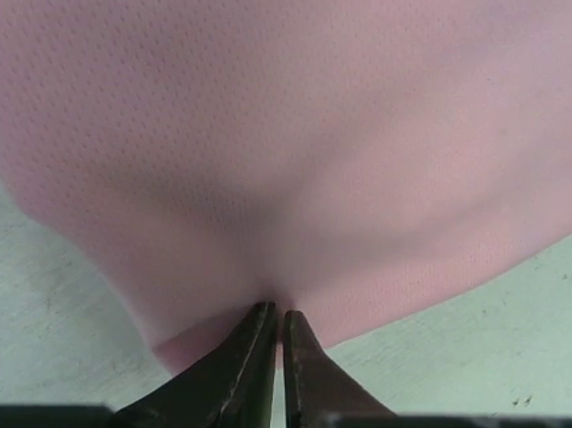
Query: How far is pixel (x=264, y=242) from me, looking through this camera? Round it.
Result: 0.14 m
Query: Judge whether pixel (x=174, y=11) lies more than 0.045 m away from the camera. (Y/N)
Result: Y
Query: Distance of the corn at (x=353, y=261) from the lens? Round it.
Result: Corn not found
